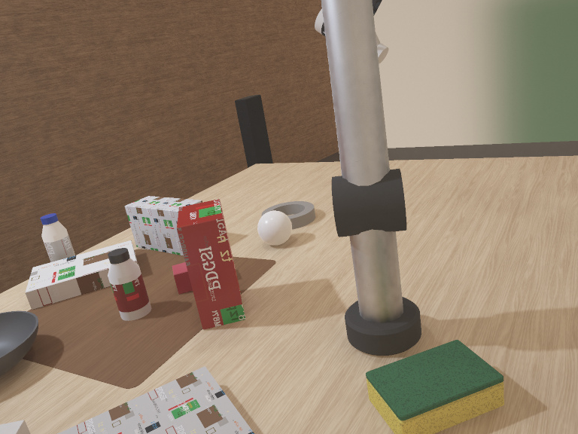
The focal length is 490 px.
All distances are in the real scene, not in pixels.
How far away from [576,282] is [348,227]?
0.349 metres

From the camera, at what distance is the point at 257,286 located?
79.5 centimetres

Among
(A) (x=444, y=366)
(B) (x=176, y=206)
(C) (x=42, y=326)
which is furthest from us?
(B) (x=176, y=206)

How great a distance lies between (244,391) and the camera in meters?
0.555

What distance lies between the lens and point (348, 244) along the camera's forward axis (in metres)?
0.894

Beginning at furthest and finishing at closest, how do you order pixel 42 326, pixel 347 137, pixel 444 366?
pixel 42 326, pixel 347 137, pixel 444 366

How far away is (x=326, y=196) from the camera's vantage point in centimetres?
118.7

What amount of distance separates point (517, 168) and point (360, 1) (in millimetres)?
797

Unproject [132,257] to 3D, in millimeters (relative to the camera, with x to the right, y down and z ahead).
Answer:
(-292, 75, 914)

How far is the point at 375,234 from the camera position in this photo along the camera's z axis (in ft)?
1.769

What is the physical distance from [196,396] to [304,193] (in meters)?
0.777

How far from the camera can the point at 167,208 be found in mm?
961

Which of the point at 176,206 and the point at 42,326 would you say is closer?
the point at 42,326

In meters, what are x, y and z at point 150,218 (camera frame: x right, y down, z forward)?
(-0.282, 0.004, 0.995)

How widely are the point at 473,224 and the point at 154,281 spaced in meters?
0.585

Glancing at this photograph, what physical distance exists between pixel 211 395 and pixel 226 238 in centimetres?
21.5

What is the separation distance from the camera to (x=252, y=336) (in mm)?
659

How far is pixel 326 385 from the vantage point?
542mm

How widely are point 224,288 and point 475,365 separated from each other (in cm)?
34.1

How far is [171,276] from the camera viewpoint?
890 millimetres

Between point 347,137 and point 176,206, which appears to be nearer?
point 347,137

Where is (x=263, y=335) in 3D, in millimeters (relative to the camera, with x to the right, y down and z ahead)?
(-35, 159, 657)

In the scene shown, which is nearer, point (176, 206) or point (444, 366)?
point (444, 366)
